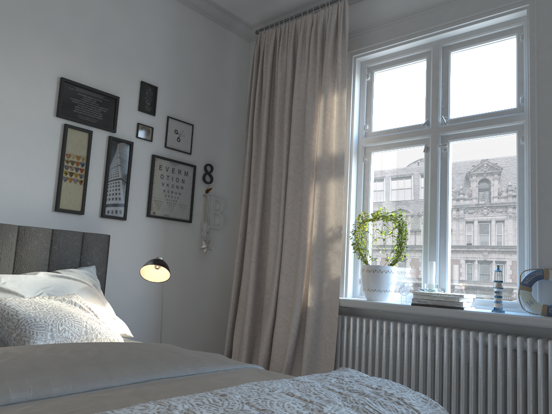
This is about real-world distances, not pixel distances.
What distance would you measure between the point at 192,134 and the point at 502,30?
206 cm

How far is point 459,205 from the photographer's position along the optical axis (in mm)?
2765

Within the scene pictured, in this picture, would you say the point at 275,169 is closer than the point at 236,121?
Yes

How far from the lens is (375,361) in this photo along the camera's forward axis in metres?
2.69

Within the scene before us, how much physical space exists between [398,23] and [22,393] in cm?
284

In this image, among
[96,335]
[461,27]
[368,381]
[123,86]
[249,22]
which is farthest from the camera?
[249,22]

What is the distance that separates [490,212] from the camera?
8.67 feet

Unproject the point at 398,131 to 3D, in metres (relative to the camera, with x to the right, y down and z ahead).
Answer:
(0.78, -0.54, 3.05)

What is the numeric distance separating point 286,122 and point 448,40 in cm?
111

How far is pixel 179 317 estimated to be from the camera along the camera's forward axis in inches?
130

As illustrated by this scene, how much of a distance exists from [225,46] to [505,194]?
2.32 meters

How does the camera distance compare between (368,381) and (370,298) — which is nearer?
(368,381)

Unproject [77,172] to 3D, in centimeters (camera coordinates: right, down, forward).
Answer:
(-115, -25, 277)

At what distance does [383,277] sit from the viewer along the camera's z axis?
9.16ft

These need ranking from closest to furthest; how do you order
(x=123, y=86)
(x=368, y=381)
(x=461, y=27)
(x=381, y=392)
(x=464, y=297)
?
(x=381, y=392) < (x=368, y=381) < (x=464, y=297) < (x=461, y=27) < (x=123, y=86)

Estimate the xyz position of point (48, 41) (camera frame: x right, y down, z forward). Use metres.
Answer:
(-1.27, -0.97, 2.67)

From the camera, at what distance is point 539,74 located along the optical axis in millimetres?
2436

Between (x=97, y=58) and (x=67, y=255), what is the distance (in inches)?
48.0

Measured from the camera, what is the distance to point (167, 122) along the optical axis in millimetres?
3259

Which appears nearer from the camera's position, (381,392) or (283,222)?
(381,392)

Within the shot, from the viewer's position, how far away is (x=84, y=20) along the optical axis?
2.84 m

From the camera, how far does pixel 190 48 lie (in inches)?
136

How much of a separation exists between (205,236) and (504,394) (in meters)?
2.10
